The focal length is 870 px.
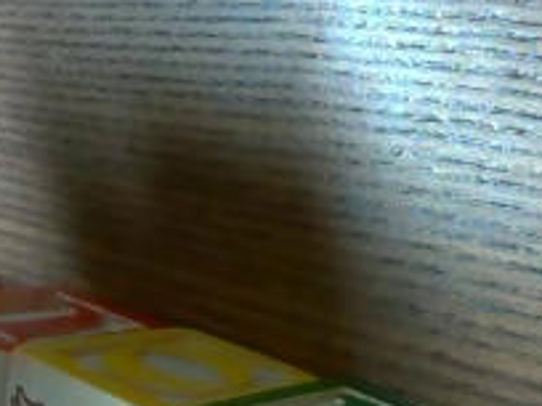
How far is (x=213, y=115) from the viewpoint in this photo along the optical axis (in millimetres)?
131

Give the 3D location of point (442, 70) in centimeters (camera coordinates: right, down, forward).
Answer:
(2.1, -1.6, 10.5)

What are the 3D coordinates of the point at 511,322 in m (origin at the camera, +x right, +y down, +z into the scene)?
(0.028, 0.014, 0.097)

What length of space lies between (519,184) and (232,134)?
4.6 cm

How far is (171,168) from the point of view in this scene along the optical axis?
137 mm

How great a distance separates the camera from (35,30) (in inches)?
6.30

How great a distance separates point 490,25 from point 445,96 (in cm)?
1.0

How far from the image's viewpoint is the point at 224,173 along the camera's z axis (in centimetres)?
13.0

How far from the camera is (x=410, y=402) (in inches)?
4.22

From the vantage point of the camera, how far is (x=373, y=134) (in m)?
0.112

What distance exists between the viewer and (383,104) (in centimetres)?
11.1

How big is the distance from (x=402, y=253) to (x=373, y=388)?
1.8cm

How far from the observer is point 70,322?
12.5 cm

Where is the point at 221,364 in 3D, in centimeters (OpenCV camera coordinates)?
(-0.6, 2.1, 11.5)

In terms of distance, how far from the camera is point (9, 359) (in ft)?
0.359

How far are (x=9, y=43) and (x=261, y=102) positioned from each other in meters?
0.059

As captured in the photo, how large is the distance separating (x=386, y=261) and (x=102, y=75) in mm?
62
